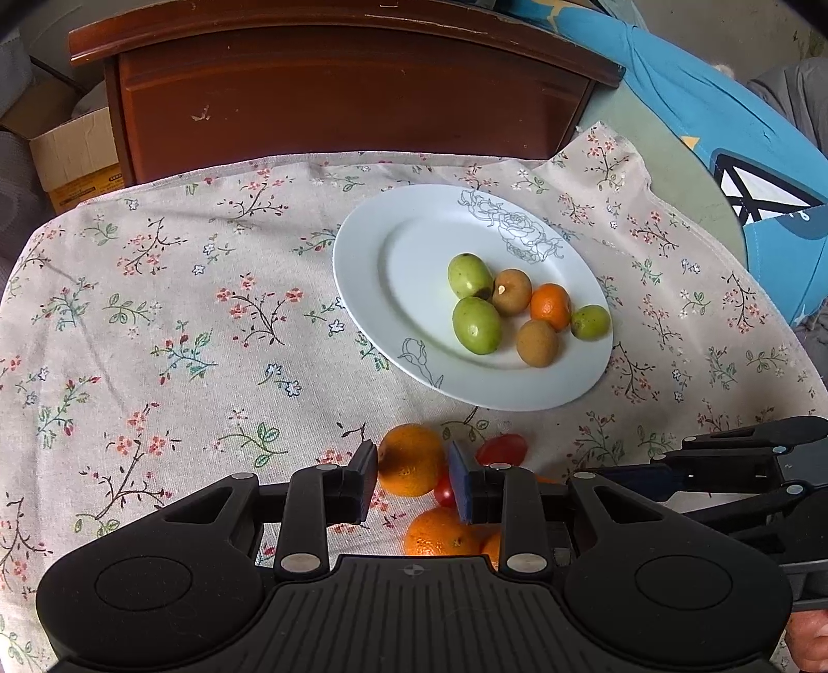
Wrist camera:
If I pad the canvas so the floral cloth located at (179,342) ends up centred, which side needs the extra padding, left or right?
left
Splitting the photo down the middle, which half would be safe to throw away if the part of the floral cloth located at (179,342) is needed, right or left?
right
